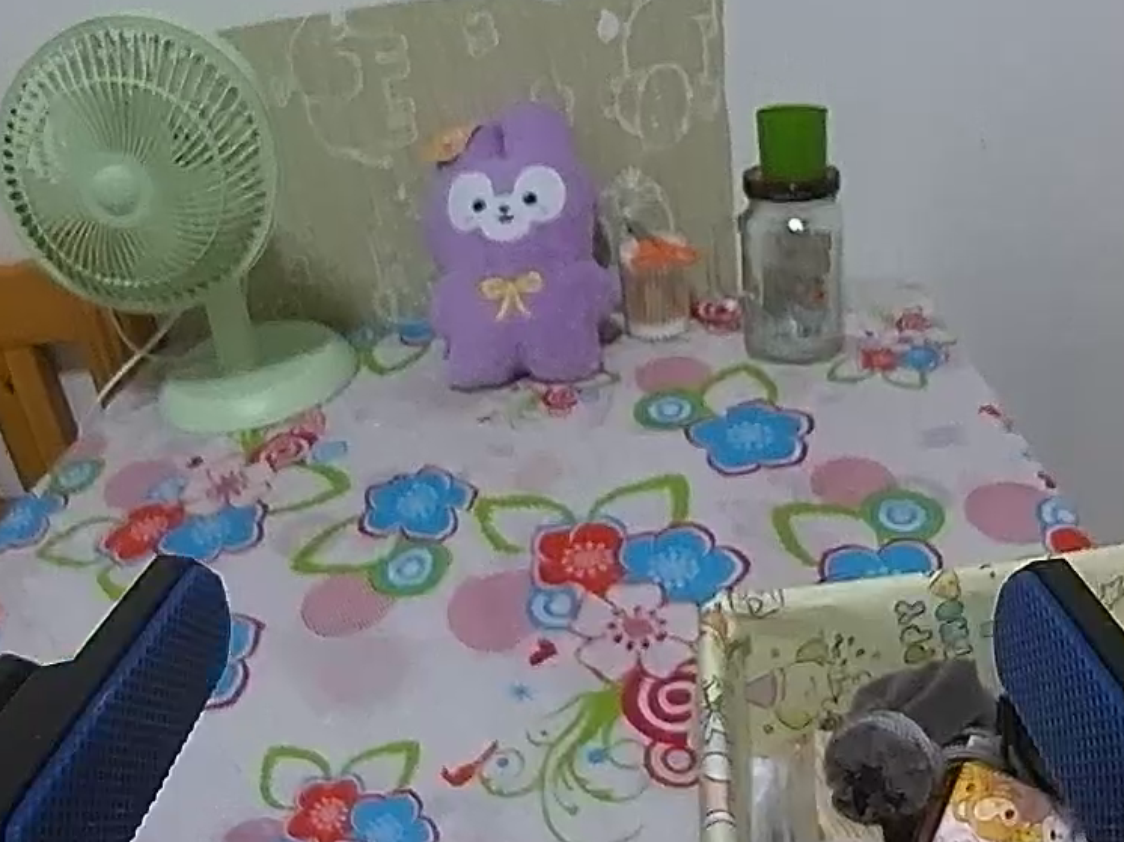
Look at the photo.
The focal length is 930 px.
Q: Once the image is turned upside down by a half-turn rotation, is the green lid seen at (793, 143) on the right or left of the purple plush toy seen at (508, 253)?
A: left
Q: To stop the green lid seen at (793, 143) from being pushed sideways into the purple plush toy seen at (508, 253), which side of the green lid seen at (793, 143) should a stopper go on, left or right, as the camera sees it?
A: left
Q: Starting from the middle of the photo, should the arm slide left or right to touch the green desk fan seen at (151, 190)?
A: left
